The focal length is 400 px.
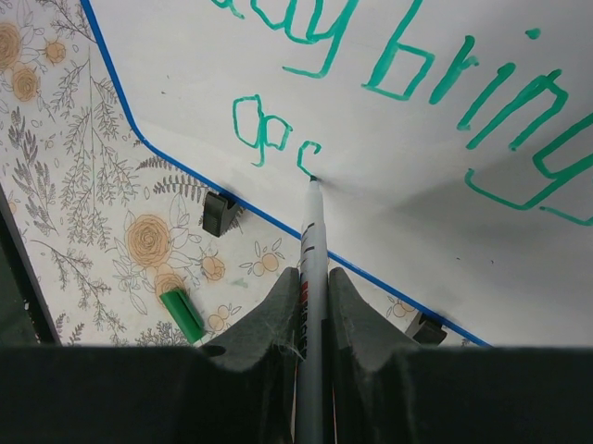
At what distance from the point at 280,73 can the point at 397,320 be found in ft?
0.539

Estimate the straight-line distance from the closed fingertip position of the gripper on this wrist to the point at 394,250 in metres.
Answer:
0.065

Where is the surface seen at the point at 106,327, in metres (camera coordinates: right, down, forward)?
(-0.148, 0.083, 0.318)

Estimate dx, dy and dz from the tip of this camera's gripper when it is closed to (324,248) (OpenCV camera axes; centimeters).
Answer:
(0.4, -1.0, 0.1)

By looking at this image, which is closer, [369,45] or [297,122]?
[369,45]

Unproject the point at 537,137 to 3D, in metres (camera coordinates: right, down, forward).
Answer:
(0.073, -0.026, 0.116)

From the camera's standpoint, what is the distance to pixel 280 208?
0.758 ft

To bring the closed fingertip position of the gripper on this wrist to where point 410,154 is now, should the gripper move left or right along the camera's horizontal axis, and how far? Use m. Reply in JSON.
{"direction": "right", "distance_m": 0.036}

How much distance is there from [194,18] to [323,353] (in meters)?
0.136

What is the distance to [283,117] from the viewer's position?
0.173 m

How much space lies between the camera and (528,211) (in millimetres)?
137

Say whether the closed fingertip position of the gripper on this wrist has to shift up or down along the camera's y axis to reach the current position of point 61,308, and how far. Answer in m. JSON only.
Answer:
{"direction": "down", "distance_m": 0.050}

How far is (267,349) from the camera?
7.5cm

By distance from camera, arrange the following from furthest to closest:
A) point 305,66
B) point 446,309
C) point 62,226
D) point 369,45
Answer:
point 62,226
point 446,309
point 305,66
point 369,45

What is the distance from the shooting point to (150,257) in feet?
0.997

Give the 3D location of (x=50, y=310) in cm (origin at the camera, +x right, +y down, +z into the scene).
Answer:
(-20.1, 7.3, 33.5)

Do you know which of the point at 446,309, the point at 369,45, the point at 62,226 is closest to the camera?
the point at 369,45

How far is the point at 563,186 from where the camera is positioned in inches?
4.82

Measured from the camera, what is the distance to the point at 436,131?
5.32 inches

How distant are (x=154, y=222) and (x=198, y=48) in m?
0.163

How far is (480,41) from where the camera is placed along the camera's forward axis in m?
0.106

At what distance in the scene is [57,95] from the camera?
33.0 centimetres

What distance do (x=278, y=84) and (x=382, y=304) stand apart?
0.152 meters

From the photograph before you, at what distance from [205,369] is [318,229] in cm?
11.8

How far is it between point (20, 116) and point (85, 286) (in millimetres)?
154

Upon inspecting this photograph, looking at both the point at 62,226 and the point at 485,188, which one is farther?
the point at 62,226

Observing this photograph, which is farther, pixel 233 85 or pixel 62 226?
pixel 62 226
